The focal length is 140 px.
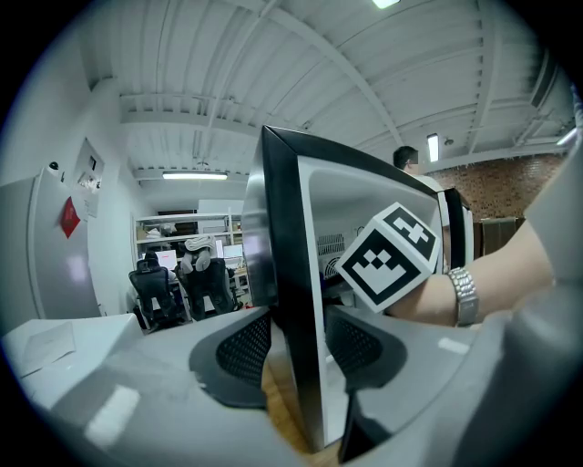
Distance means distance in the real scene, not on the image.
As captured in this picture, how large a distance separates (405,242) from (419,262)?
0.063 feet

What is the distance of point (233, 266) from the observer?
7.318 ft

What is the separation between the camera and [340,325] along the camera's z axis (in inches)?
2.92

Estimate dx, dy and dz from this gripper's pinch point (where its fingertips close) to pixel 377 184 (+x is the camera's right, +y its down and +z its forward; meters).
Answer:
(0.075, -0.108, 0.016)

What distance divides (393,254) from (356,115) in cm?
251.4

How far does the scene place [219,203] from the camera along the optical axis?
3400mm

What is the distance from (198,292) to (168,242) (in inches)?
79.50

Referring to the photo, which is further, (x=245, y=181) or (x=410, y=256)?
(x=245, y=181)

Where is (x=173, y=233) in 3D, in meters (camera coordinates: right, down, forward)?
(-3.027, -0.108, 2.721)

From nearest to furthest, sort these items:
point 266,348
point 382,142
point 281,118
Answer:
point 266,348, point 281,118, point 382,142

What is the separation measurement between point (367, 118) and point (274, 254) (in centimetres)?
265.5

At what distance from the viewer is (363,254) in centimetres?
11.6

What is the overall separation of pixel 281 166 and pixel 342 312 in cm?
9.7

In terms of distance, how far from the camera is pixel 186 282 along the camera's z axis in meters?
1.105

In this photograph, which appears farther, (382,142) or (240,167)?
(240,167)

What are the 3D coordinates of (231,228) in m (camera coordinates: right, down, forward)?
(-1.449, -0.199, 2.895)

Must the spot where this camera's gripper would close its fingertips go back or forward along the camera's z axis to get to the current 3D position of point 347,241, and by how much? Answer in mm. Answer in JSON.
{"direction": "forward", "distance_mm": 264}

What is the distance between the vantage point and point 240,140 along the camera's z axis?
77.46 inches

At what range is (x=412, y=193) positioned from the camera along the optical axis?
0.535ft

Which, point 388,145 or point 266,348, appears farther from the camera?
point 388,145

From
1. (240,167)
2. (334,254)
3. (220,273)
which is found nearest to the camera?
(334,254)

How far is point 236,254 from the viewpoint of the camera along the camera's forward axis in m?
2.386

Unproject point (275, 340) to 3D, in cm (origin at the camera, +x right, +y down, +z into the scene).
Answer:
(-1.7, 8.0, 9.2)

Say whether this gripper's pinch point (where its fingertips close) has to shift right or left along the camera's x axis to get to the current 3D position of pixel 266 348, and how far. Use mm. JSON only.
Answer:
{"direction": "left", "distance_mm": 30}

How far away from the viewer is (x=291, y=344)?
0.079 m

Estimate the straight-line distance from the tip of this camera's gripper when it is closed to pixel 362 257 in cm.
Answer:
6.2

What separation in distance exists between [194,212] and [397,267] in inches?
174.36
